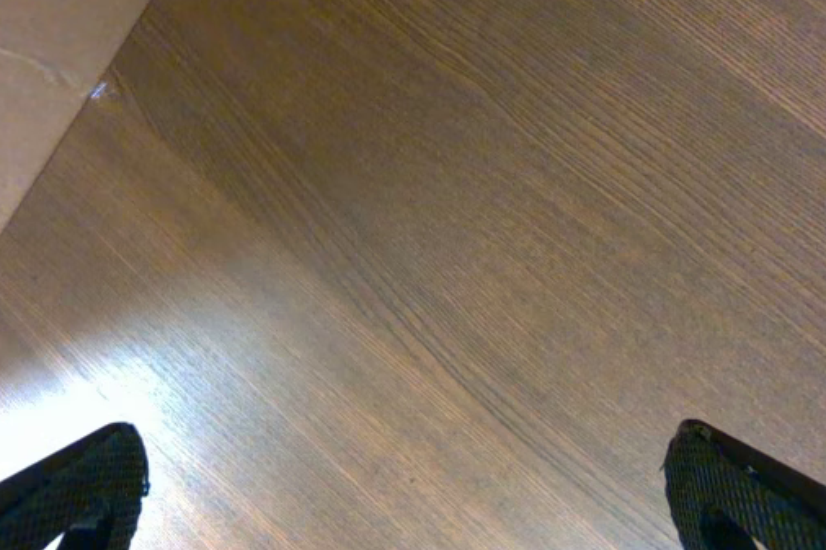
Estimate how far the cardboard @ (x=5, y=31) sits to the left or right of the gripper tips.
(A) right: 0.28 m
(B) left: 0.28 m
(B) left: 0.28 m
Based on the wrist camera, what up or down move of the end effector aligns it with the cardboard @ (x=5, y=31)?
(A) down: 0.06 m
(B) up: 0.06 m
(B) up: 0.06 m
how far in front of the tool tip is the cardboard @ (x=5, y=31), along the approach
(A) 0.32 m
(B) 0.55 m
(A) 0.32 m
